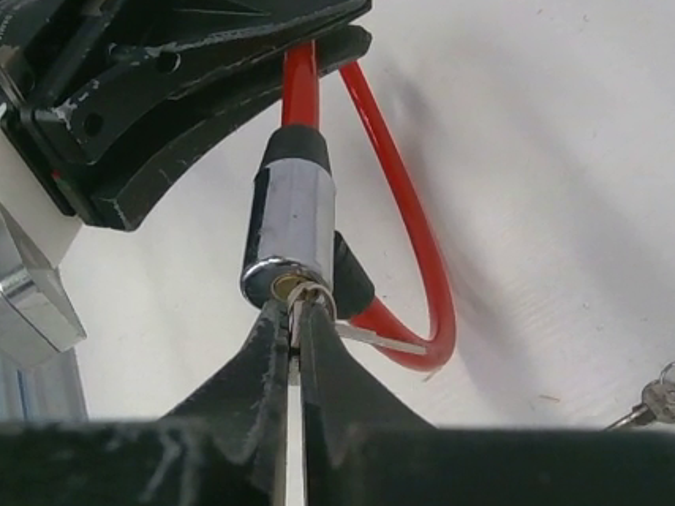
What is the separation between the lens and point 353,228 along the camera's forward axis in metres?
0.379

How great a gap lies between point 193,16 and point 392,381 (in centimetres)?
21.0

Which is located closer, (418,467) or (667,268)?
(418,467)

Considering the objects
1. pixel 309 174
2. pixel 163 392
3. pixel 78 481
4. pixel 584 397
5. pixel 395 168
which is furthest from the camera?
pixel 163 392

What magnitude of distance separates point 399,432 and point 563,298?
11.66 inches

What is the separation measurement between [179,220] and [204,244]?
1.39 inches

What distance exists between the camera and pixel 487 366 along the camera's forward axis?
1.035ft

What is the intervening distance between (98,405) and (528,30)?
0.375 m

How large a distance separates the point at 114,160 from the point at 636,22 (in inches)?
11.36

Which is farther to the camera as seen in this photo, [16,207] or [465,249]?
[465,249]

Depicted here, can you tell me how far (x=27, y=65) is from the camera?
18.3cm

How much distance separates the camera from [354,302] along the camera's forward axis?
0.196 metres

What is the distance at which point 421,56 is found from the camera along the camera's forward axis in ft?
1.314

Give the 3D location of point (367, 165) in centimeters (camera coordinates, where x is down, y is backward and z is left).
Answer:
(-5.6, -39.0, -1.8)

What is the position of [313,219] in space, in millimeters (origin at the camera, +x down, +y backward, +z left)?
(-9, -168, 7)

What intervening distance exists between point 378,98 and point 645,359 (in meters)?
0.221

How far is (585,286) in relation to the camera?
307mm

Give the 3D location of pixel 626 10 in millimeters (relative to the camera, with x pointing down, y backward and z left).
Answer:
(-135, -346, -160)

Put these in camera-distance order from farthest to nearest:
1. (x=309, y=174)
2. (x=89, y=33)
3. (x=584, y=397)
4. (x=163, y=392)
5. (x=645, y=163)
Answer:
(x=163, y=392), (x=645, y=163), (x=584, y=397), (x=89, y=33), (x=309, y=174)

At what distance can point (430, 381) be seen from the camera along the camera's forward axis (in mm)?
326

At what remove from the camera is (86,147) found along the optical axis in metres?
0.190

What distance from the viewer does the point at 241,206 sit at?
1.403 ft

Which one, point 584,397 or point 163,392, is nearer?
point 584,397
